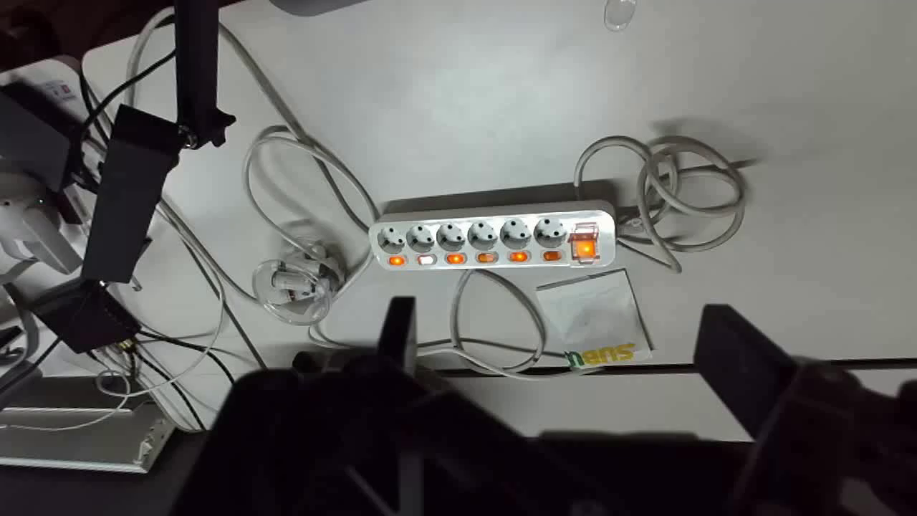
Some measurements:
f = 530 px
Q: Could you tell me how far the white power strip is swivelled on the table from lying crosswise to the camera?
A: 12 degrees
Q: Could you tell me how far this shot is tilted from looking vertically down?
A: 38 degrees
